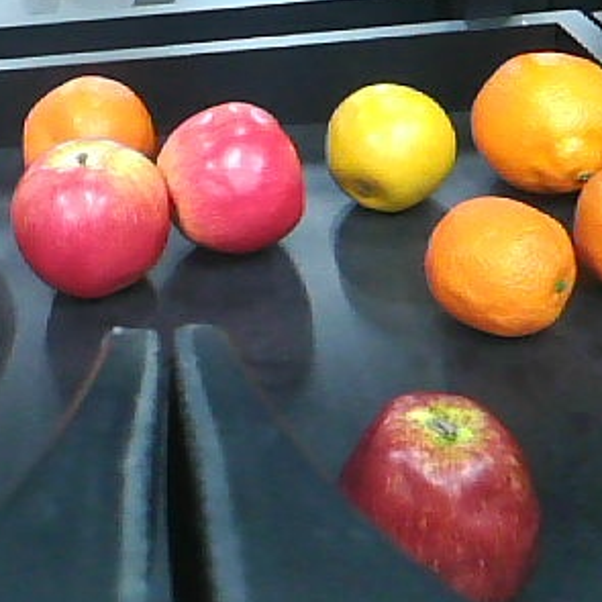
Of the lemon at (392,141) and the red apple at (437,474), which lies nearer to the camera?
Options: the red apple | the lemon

the red apple

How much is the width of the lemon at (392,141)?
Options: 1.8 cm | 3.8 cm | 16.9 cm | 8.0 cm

8.0 cm

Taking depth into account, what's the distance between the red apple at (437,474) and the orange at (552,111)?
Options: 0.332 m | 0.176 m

0.332 m

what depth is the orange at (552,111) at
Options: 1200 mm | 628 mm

628 mm

